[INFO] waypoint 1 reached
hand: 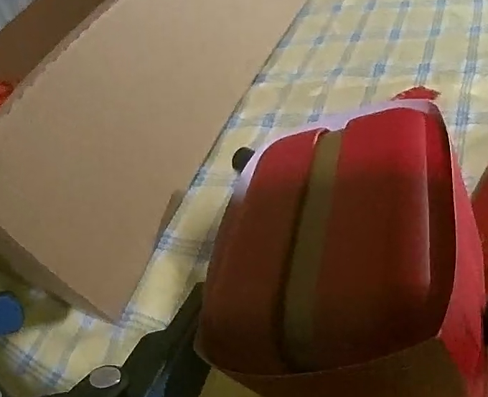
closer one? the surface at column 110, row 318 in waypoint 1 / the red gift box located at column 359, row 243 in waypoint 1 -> the red gift box located at column 359, row 243 in waypoint 1
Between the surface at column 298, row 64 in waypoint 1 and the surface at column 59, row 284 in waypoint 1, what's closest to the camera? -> the surface at column 59, row 284 in waypoint 1
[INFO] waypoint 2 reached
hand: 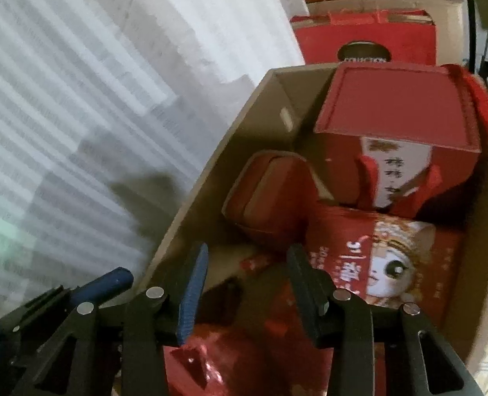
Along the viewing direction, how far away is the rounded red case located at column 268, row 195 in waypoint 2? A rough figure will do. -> about 208 mm
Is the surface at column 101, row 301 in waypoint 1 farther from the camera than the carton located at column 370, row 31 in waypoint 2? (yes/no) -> no
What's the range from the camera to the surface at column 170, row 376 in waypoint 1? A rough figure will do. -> about 86 mm
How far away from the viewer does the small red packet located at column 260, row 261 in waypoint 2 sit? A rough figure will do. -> about 258 mm
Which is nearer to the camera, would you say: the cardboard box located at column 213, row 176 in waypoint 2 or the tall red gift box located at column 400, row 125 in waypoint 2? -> the tall red gift box
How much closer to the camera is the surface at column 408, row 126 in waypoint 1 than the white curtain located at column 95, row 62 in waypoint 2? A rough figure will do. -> 100 mm
